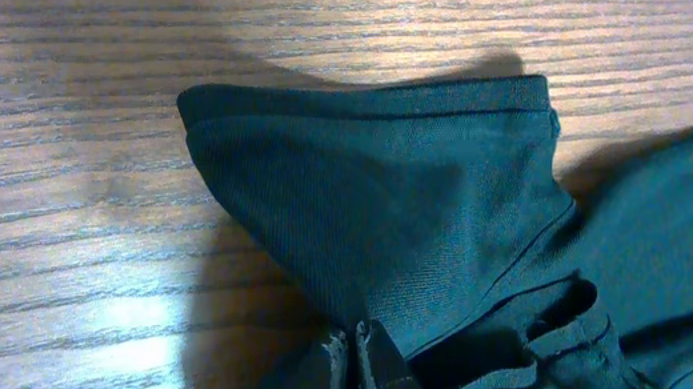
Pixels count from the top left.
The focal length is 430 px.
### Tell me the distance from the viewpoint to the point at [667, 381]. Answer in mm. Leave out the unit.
230

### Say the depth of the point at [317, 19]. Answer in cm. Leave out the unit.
16.7

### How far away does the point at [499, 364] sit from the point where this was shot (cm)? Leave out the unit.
20.0

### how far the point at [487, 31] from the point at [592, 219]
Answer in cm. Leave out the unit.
10.4

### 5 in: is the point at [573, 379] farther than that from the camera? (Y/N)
Y.

